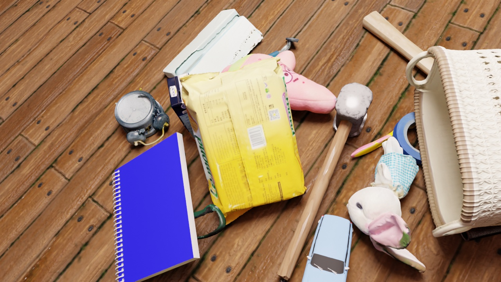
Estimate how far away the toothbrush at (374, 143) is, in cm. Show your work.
Edges: (351, 156), (392, 135)
Actual span across the view ~ 7.8 cm
Apparent span = sqrt((392 - 351)**2 + (156 - 135)**2) = 46 px
Focal length ~ 360 px
Distance from the camera = focal length * actual span / apparent span = 360 * 7.8 / 46 = 61.0 cm
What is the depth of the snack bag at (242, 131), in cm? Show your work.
Edges: (202, 73), (232, 221)
Actual span across the view ~ 23.4 cm
Apparent span = sqrt((232 - 202)**2 + (221 - 73)**2) = 151 px
Distance from the camera = focal length * actual span / apparent span = 360 * 23.4 / 151 = 55.8 cm
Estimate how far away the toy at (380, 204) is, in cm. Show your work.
Edges: (393, 136), (402, 262)
Actual span across the view ~ 18.9 cm
Apparent span = sqrt((402 - 393)**2 + (262 - 136)**2) = 126 px
Distance from the camera = focal length * actual span / apparent span = 360 * 18.9 / 126 = 54.0 cm
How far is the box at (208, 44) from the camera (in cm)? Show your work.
Edges: (168, 77), (235, 10)
Actual span across the view ~ 20.1 cm
Apparent span = sqrt((235 - 168)**2 + (77 - 10)**2) = 95 px
Distance from the camera = focal length * actual span / apparent span = 360 * 20.1 / 95 = 76.2 cm
